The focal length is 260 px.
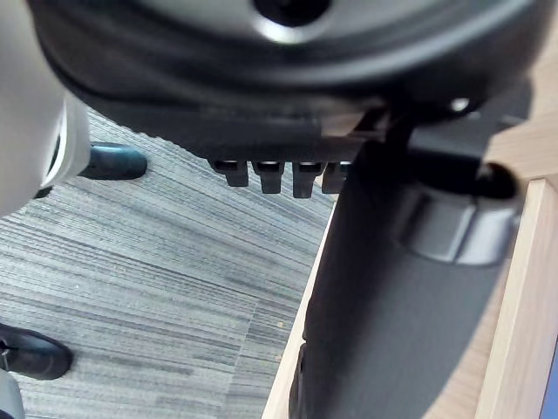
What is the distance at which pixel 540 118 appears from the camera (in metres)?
0.25

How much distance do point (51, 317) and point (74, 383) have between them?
0.433 feet

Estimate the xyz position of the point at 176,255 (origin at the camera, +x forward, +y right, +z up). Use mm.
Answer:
(548, -241, -70)

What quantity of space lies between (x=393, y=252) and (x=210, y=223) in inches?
22.44

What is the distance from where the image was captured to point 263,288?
63.3cm

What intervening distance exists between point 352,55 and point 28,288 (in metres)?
0.63

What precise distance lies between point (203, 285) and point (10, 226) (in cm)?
34.2

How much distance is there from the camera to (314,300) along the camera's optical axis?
0.202 feet

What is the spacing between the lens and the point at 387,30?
0.04 meters

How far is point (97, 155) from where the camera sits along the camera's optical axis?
44.7 centimetres

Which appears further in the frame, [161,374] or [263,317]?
[263,317]

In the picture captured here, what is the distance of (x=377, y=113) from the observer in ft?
0.15

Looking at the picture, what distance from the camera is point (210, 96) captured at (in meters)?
0.04

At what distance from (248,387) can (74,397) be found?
33.9 cm

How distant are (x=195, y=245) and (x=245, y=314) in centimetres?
20.1

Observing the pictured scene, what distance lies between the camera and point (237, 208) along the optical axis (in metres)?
0.60

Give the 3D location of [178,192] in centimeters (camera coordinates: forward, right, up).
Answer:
(54.8, -23.7, 6.3)

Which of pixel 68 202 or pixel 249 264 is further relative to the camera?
pixel 249 264

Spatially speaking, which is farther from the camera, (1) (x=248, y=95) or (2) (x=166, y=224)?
(2) (x=166, y=224)

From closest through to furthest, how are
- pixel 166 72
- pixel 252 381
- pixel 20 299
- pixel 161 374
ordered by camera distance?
pixel 166 72 < pixel 20 299 < pixel 161 374 < pixel 252 381

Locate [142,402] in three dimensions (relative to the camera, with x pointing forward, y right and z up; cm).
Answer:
(51.8, -29.8, -36.3)

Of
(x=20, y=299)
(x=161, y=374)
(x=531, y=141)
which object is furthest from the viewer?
(x=161, y=374)

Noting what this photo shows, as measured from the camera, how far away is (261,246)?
631 millimetres
